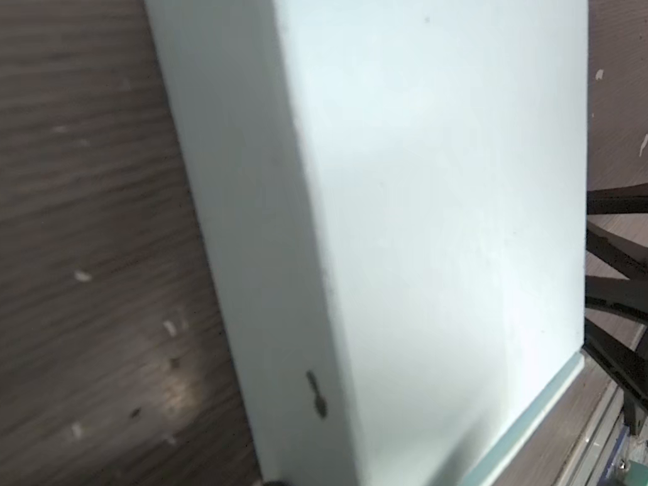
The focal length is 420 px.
Seen from the camera, which is farther off, pixel (155,137) or pixel (314,180)?
=> Pixel (155,137).
distance camera pixel (168,371)
Answer in inches.
=> 3.8 in.
Is it pixel (552,95) or pixel (454,73) that's farther from the camera?
=> Pixel (552,95).
